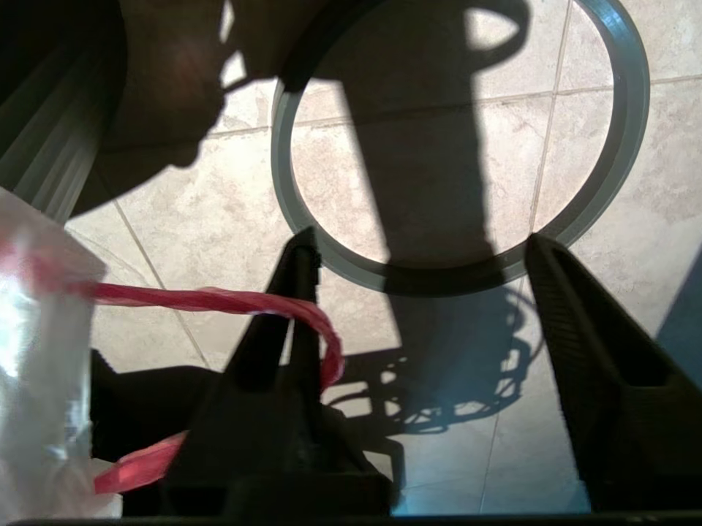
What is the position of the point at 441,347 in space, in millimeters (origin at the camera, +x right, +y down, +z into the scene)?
(93, 87, 479)

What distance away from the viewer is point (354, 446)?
0.579 m

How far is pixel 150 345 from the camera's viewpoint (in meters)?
0.434

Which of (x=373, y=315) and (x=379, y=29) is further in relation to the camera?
(x=373, y=315)

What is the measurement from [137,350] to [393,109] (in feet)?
1.017

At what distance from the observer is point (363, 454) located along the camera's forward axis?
59.9 centimetres

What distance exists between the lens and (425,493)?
0.688 meters

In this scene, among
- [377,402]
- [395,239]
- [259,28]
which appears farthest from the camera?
[377,402]

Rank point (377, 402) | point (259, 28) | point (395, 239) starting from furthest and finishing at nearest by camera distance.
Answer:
point (377, 402) → point (395, 239) → point (259, 28)

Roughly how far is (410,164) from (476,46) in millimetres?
89

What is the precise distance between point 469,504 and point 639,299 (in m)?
0.464

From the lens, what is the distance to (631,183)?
0.356 metres

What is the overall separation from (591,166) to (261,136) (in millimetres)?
241

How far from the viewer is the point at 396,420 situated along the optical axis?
0.562 metres

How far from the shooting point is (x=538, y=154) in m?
0.334

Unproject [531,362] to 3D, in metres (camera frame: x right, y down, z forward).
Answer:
(0.204, 0.112, 0.512)

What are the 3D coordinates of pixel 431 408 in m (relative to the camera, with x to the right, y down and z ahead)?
(0.096, 0.174, 0.552)

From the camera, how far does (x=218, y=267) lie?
38.7cm

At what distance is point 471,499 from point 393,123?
2.095 ft

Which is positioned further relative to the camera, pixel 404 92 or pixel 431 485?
pixel 431 485

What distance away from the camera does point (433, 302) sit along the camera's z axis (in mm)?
434

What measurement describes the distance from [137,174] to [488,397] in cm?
43.8

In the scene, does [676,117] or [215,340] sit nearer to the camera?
[676,117]
